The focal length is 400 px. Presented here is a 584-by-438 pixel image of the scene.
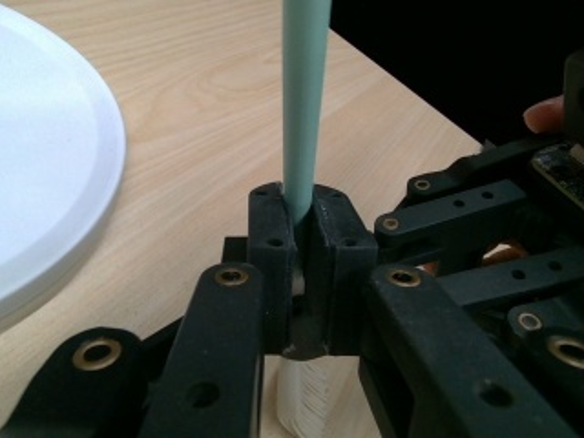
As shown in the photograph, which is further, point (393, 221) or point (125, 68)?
point (125, 68)

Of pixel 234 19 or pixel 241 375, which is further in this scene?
pixel 234 19

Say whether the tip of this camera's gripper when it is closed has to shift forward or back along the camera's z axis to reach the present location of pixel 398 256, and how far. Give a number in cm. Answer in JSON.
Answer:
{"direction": "forward", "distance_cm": 2.0}

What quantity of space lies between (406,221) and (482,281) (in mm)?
30

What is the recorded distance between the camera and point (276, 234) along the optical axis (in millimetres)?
88

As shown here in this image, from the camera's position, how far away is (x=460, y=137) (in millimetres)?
404

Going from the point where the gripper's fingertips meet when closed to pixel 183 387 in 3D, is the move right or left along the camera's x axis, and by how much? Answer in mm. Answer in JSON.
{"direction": "left", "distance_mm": 18}

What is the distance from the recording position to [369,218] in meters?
0.262

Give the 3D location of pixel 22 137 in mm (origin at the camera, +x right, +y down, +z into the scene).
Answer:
(-121, -37, 171)

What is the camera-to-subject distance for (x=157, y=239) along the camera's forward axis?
183mm

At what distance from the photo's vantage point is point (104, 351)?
60 mm

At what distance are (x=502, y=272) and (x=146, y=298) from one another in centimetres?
13.2

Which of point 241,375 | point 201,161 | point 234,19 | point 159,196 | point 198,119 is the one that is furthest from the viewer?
point 234,19

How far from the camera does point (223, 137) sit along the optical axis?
0.247 m

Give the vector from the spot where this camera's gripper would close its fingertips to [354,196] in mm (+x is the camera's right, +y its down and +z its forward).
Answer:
(38, -17, 157)

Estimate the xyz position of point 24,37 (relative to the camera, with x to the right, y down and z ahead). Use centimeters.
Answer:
(-14.6, -9.9, 20.7)

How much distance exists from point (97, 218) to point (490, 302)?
0.146 meters

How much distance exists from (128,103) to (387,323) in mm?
213

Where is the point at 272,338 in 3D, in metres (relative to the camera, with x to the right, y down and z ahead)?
(-0.004, 0.026, 0.087)

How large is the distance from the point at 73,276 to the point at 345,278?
122 mm

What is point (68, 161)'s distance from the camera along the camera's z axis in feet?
0.571

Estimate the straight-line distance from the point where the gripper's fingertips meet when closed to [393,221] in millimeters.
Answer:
35

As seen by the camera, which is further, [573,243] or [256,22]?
[256,22]

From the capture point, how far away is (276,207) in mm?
100

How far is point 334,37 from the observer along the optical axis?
0.420m

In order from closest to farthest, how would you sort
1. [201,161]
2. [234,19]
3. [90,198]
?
[90,198] → [201,161] → [234,19]

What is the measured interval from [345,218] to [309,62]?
3.7 centimetres
